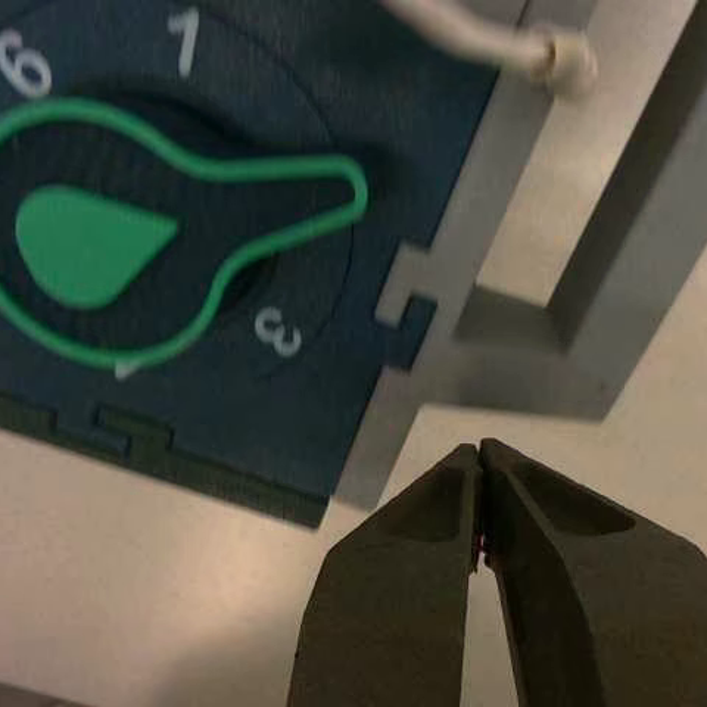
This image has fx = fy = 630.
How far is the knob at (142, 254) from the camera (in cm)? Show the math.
Physical size ≈ 4.4 cm
Endpoints: (107, 367), (188, 108)
Apparent size = √((188 - 107)² + (367 - 108)²) = 271 px
Distance from the camera = focal length · physical size / apparent size = 630 · 4.4 / 271 = 10.2 cm
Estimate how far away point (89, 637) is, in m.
0.287
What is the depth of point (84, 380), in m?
0.127
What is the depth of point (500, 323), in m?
0.127
